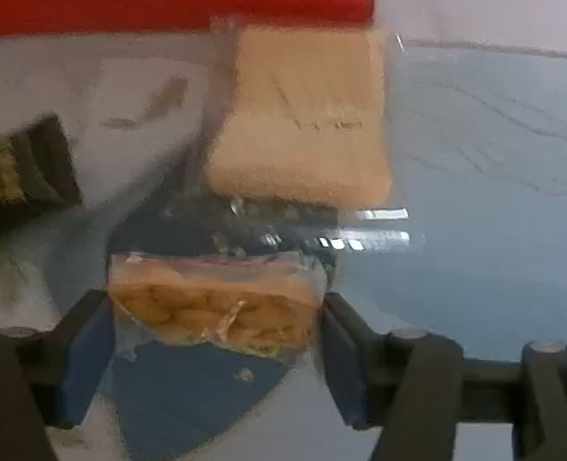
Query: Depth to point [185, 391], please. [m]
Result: 0.237 m
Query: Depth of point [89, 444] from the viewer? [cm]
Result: 22.4 cm
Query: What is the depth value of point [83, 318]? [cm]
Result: 11.4 cm
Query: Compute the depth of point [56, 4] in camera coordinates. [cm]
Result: 34.4 cm
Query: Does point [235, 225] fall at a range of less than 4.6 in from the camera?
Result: no
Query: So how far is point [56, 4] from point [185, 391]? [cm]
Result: 24.3 cm
